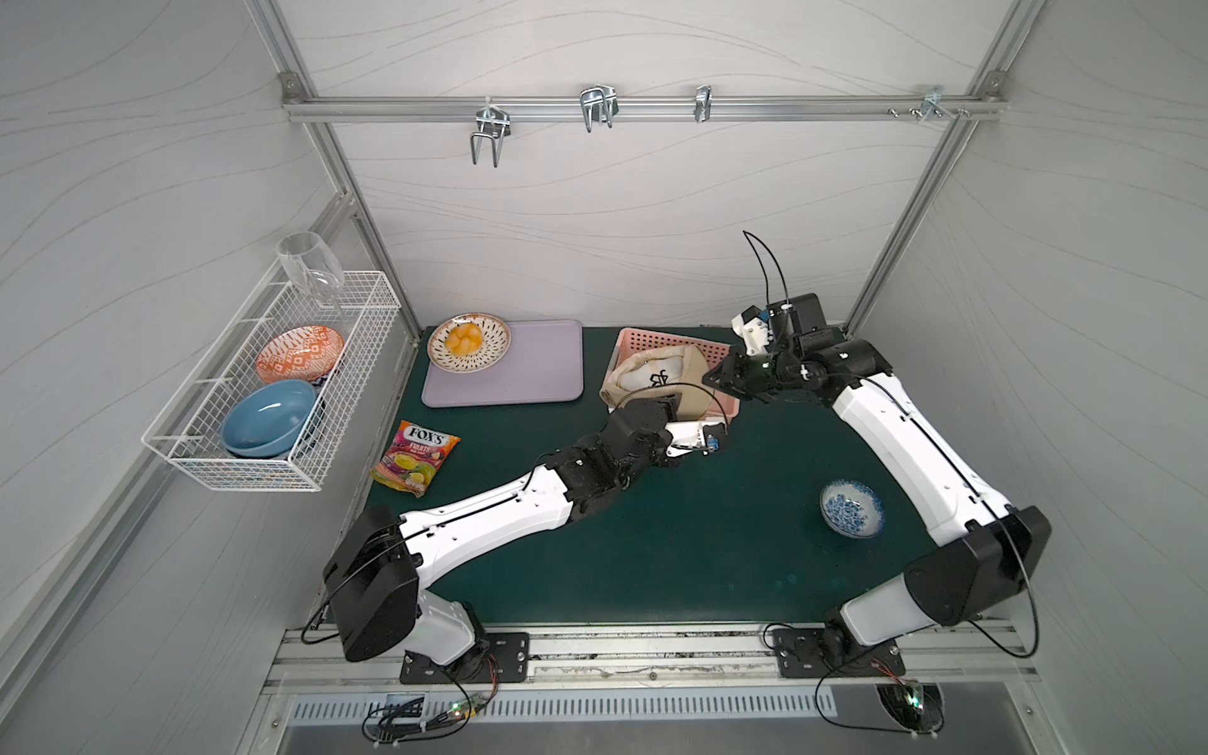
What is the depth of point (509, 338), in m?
1.162
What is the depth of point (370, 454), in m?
1.046
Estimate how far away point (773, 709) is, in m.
0.712
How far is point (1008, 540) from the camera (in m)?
0.417
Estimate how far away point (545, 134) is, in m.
0.878
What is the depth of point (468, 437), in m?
1.007
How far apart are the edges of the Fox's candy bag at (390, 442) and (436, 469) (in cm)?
12.8
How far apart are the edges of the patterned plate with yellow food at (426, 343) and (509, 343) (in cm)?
20.3
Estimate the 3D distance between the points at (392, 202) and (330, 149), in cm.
14.4
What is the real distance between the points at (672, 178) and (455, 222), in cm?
48.0
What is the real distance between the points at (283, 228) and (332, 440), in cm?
41.0
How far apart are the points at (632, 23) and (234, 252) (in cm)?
70.9
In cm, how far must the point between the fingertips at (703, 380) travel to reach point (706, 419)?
13.5
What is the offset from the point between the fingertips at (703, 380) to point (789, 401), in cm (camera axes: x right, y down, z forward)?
10.3, 2.8, -11.4
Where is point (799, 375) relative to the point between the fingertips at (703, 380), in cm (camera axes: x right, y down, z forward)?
8.1, -1.0, -20.9
